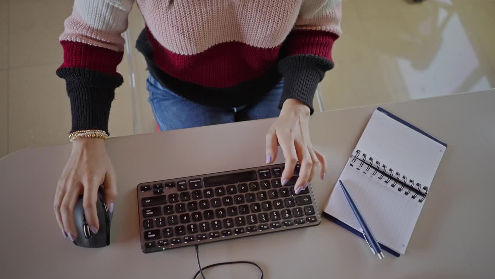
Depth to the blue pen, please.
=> approximately 65.6 centimetres
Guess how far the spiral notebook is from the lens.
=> approximately 70.9 centimetres
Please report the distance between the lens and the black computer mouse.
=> approximately 60.5 centimetres
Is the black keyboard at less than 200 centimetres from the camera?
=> yes
